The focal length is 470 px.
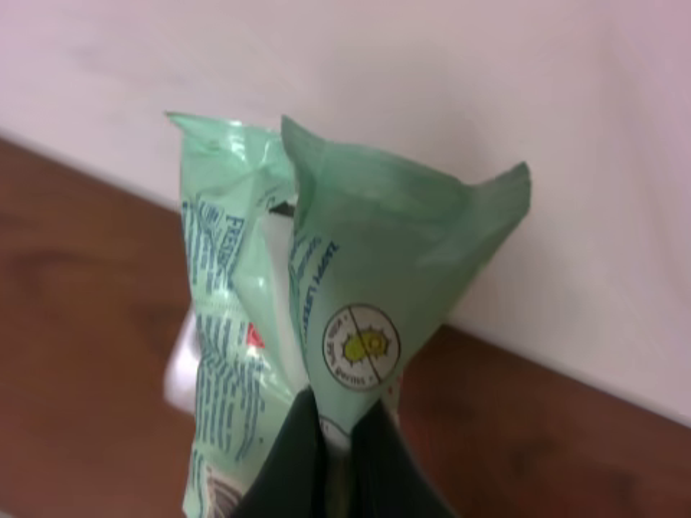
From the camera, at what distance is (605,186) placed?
1.039ft

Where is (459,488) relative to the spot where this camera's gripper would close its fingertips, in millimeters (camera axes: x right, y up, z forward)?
(95, -149, 280)

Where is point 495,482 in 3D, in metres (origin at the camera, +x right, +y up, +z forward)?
(0.122, -0.182, 0.383)

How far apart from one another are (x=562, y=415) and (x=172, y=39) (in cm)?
44.1

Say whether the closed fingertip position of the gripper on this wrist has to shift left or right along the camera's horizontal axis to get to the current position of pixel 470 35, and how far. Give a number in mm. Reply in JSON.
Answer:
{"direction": "right", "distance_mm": 77}

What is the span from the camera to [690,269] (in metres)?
0.346

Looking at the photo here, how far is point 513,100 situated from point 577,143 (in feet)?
0.168

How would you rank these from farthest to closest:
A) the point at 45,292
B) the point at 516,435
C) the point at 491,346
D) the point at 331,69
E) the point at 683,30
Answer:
the point at 491,346
the point at 516,435
the point at 45,292
the point at 331,69
the point at 683,30

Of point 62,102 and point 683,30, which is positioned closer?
point 683,30

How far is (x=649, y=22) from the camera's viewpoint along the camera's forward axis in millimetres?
250

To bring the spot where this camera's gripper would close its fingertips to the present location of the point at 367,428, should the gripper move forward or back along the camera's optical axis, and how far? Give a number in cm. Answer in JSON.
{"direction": "back", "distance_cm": 1.9}

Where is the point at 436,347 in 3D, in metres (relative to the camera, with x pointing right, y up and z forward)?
(0.083, -0.081, 0.430)

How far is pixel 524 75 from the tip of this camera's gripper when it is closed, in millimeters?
265

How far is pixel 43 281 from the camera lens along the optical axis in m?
0.382

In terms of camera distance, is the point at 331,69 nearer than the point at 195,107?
Yes

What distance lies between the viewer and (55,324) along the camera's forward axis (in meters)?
0.368

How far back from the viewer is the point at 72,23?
1.051 feet

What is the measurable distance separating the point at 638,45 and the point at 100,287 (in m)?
0.418

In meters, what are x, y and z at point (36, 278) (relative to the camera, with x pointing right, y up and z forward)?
(-0.260, -0.016, 0.382)

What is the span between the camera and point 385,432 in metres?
0.073

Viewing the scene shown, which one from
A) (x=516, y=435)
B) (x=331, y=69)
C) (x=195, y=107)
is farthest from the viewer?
(x=516, y=435)

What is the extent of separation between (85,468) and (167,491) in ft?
0.199

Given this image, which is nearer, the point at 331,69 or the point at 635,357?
the point at 331,69

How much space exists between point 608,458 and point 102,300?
0.457 metres

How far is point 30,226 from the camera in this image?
40.3cm

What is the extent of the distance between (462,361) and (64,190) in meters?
0.402

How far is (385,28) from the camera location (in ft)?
0.938
